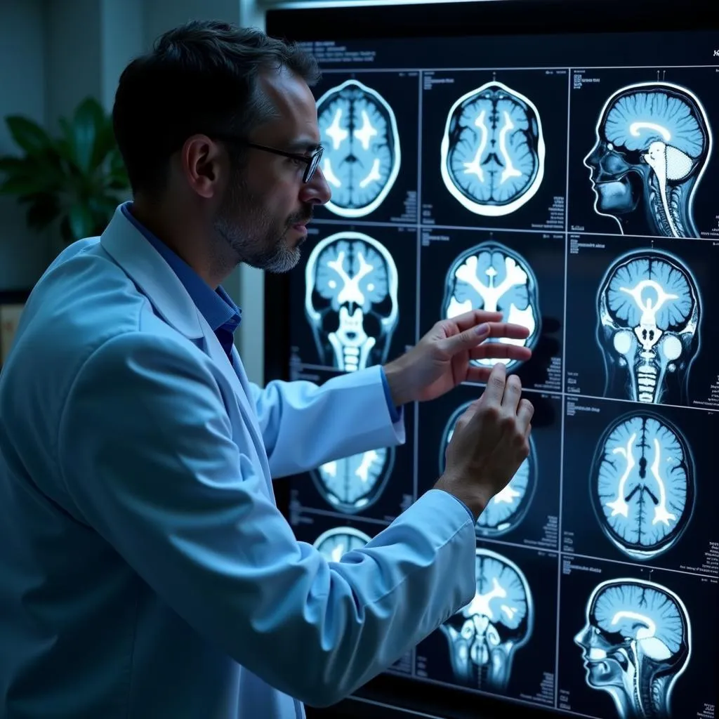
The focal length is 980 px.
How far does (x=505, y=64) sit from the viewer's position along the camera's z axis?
149 centimetres

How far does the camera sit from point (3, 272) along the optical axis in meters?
2.25

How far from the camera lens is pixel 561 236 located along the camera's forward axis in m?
1.48

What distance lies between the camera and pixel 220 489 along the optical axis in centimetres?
94

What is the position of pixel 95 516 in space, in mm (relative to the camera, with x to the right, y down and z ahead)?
(-266, 158, 989)

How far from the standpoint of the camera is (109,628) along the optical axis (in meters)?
1.07

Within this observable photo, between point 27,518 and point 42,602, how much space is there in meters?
0.09

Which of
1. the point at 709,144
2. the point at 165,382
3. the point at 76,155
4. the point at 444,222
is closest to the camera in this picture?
the point at 165,382

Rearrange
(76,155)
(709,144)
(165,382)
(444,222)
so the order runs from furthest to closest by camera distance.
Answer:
(76,155) > (444,222) > (709,144) > (165,382)

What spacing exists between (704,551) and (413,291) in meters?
0.60

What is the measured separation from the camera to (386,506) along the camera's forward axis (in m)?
1.71

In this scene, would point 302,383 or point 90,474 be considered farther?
point 302,383

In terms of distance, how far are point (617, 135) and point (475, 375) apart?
403 mm

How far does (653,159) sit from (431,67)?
391 millimetres

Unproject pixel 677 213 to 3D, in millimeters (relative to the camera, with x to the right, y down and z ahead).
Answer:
(447, -205, 1382)

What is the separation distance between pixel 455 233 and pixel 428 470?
15.8 inches

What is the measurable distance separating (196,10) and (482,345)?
0.90 m

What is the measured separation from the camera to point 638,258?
56.1 inches

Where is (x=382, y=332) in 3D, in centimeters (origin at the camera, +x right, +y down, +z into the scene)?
(4, -5, 167)

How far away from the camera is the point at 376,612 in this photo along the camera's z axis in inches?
38.9

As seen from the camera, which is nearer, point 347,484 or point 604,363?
point 604,363

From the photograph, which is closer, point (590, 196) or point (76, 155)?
point (590, 196)

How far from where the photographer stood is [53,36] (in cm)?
220
